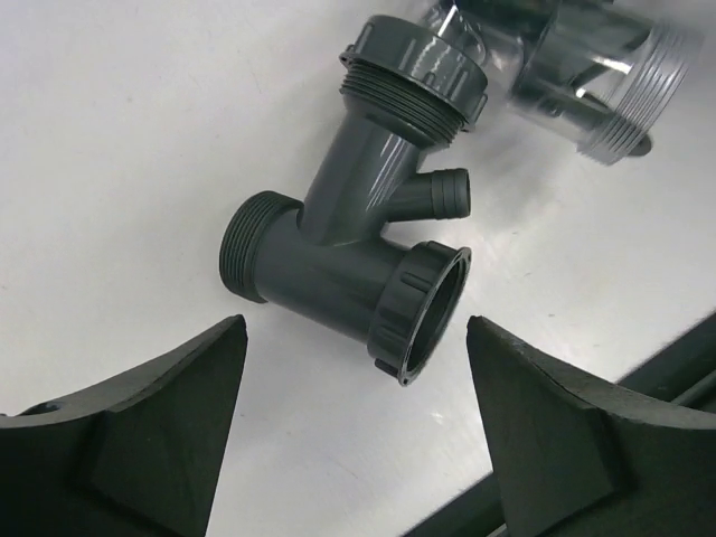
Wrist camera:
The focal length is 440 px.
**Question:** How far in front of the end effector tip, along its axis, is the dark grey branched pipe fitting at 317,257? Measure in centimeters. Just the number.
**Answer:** 4

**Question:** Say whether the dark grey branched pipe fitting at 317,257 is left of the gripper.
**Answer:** Yes

